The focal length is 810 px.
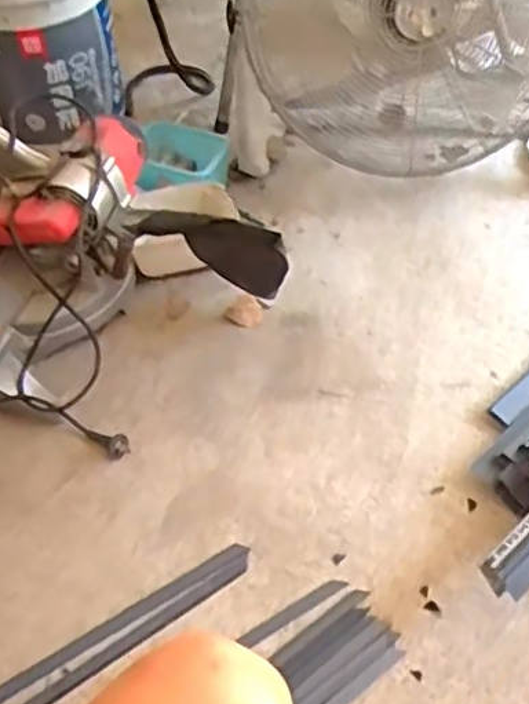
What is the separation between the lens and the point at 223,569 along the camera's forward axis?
1011mm

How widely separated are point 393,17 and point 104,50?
0.53 m

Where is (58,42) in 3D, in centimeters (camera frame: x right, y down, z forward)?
(-35.6, -53.6, 141.8)

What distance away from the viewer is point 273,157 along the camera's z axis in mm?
1517

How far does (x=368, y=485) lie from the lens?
3.517 ft

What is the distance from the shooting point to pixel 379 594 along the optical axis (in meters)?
0.98

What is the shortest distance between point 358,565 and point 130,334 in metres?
0.51

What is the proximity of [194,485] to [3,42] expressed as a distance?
2.752ft

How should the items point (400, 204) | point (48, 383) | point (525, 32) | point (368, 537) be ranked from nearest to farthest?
point (368, 537), point (48, 383), point (400, 204), point (525, 32)

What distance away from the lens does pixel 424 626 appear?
0.95m

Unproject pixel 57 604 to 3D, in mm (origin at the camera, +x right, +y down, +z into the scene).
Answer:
(-249, 303, 970)

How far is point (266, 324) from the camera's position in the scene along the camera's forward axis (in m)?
1.26

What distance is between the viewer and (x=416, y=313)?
127.3 centimetres

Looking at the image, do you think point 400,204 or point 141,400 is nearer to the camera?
point 141,400

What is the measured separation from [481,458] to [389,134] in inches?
25.92

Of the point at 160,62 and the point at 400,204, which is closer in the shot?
the point at 400,204

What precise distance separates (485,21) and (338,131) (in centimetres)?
53.8

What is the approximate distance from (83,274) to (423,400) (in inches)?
20.86

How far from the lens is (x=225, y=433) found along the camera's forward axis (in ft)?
3.73

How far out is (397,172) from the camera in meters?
1.51

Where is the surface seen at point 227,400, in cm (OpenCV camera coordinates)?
(-5.3, 7.1, 117.4)

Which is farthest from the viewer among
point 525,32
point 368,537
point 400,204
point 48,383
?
point 525,32
